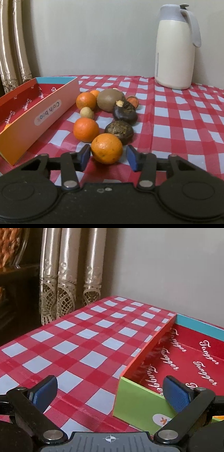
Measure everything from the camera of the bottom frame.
How far is the box near (x=214, y=331) from where the picture was taken, in meters? Answer in a sentence.
The distance between the lens and the box near (x=214, y=331) is 0.333 m.
Say whether the spot at pixel (x=48, y=304) sits closer to the lens than the spot at pixel (x=59, y=409) does. (yes/no)
no
Which is closer: the spot at pixel (x=82, y=231), the spot at pixel (x=76, y=364)? Answer in a sentence.
Looking at the spot at pixel (x=82, y=231) and the spot at pixel (x=76, y=364), the camera sits closer to the spot at pixel (x=76, y=364).
Which is the far one, the spot at pixel (x=2, y=403) or the spot at pixel (x=183, y=304)? Answer in a sentence.
Between the spot at pixel (x=2, y=403) and the spot at pixel (x=183, y=304), the object deeper in the scene is the spot at pixel (x=183, y=304).
Quick one: depth of the spot at pixel (x=78, y=333), in meters? Answer in a sentence.
The distance between the lens and the spot at pixel (x=78, y=333) is 0.363 m.
